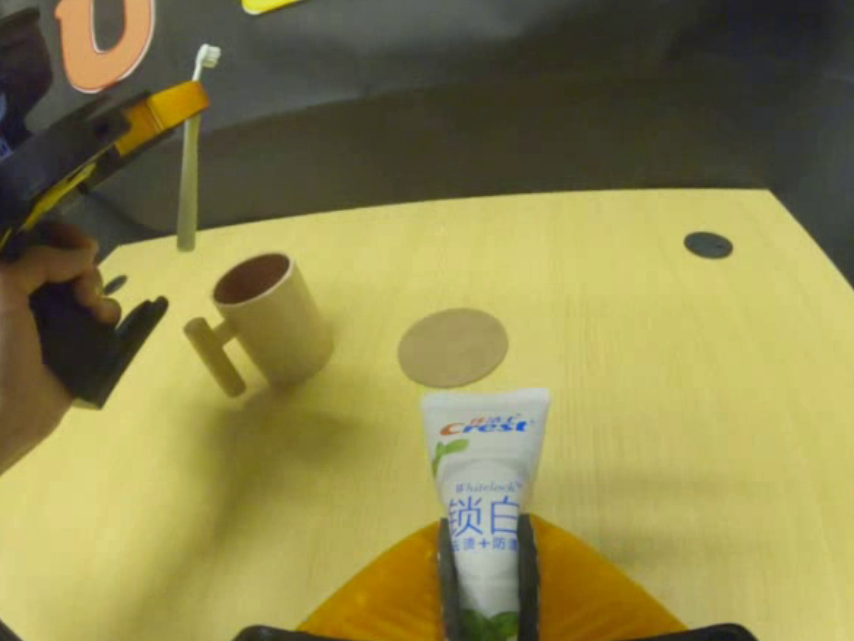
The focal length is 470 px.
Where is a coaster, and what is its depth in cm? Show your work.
Position in the image: (452, 347)
Opposite edges: (401, 365), (503, 331)
Apparent size = sqrt((503 - 401)^2 + (365 - 331)^2) = 108 px
Physical size ≈ 8.8 cm
Distance = focal length * physical size / apparent size = 470 * 8.8 / 108 = 38.3 cm
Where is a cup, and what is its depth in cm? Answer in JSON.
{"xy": [269, 315], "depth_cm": 31.7}
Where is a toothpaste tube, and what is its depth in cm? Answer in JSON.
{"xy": [484, 428], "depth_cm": 16.5}
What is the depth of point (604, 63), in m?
0.428
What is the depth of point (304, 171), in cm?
55.8
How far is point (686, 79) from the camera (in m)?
0.426
